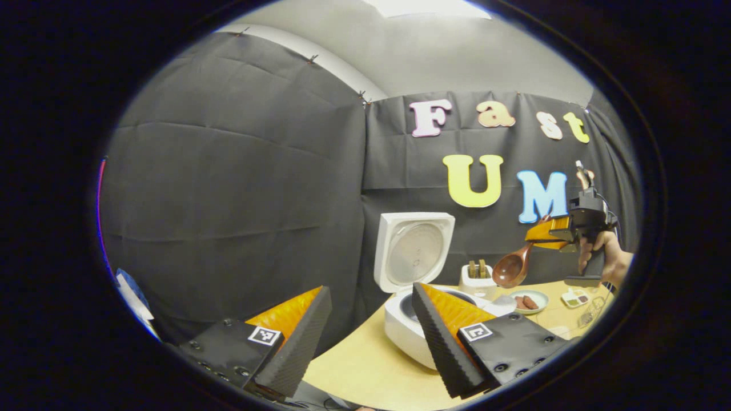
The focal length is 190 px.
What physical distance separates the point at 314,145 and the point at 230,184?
49.8 centimetres

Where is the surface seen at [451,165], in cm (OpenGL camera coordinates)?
(48.7, 27.3, -93.7)

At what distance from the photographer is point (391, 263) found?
46.6 cm

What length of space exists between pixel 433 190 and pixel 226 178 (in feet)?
3.280

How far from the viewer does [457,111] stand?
93.7 centimetres

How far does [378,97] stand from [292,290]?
3.127 meters

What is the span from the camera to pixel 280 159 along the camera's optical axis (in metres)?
0.700

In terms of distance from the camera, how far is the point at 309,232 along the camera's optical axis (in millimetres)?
841

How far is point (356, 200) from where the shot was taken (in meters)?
1.151

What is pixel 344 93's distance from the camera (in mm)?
1066

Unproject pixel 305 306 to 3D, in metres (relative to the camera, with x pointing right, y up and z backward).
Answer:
(-0.042, -0.079, -0.106)

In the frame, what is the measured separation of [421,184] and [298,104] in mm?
851

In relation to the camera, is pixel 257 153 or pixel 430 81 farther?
pixel 430 81

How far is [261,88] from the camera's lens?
543 millimetres

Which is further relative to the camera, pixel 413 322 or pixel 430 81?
pixel 430 81

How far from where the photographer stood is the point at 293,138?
75.3 centimetres

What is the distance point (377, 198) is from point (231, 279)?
0.950 m

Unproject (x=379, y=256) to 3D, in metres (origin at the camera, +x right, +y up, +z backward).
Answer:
(0.035, -0.145, -0.462)

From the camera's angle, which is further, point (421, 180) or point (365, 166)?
point (365, 166)

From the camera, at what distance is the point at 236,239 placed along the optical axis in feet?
1.753

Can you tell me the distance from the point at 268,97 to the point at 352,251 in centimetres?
106.8

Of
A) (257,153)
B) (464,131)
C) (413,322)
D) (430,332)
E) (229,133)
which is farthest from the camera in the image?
(464,131)

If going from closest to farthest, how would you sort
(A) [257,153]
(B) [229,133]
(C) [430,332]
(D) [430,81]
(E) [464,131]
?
(C) [430,332] → (B) [229,133] → (A) [257,153] → (E) [464,131] → (D) [430,81]
